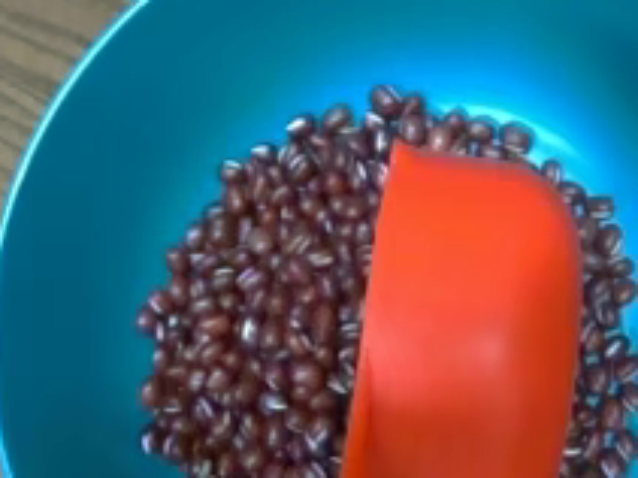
In camera coordinates, the surface at [349, 376] has a depth of 225 mm.
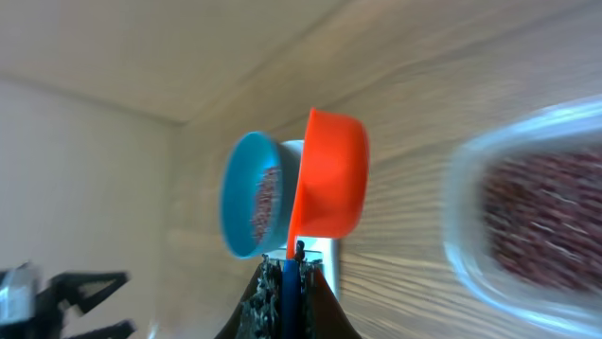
In camera coordinates, the surface at [244, 96] has a depth of 716 mm.
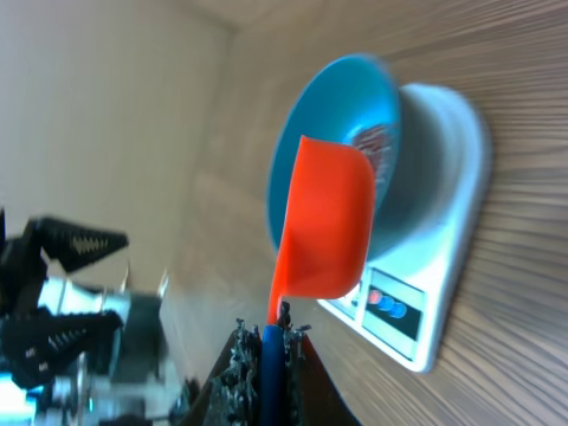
In camera coordinates, the surface at [376, 36] has a depth of 445 mm.
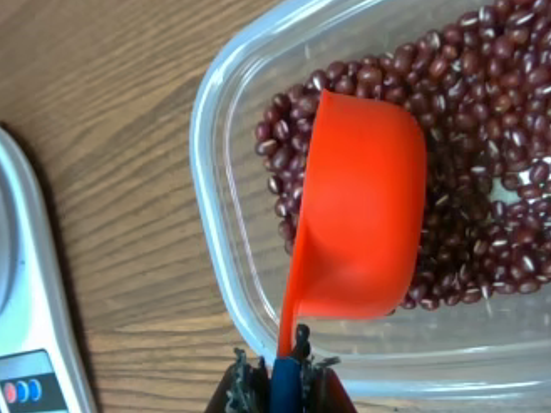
In camera coordinates, the surface at [391, 116] has a depth of 148 mm.
